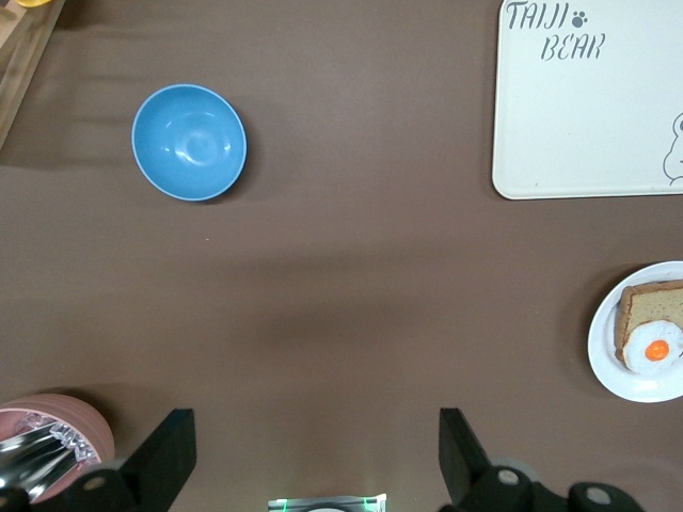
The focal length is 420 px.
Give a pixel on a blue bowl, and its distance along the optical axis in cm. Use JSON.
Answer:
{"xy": [189, 142], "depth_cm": 52.3}

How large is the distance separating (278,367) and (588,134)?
21.37 inches

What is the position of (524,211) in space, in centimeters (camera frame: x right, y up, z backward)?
(25.1, 6.9, -57.5)

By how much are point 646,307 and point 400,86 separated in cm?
44.9

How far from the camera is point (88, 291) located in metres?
0.57

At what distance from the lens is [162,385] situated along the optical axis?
0.61 m

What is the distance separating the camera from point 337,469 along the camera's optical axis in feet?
2.16

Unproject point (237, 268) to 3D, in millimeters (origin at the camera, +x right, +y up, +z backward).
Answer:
(-149, -10, -575)

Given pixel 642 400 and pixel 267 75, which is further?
pixel 642 400

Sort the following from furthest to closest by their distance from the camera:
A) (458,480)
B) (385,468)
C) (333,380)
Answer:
(385,468) → (333,380) → (458,480)

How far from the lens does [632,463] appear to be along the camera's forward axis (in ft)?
2.24

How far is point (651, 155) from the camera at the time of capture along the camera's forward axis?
0.56m

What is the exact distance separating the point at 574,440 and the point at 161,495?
0.73 m

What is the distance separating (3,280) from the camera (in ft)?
1.85

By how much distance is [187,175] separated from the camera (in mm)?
526

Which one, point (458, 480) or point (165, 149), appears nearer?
point (458, 480)

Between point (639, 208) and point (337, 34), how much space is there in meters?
0.48

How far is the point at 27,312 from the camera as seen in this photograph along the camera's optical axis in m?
0.58
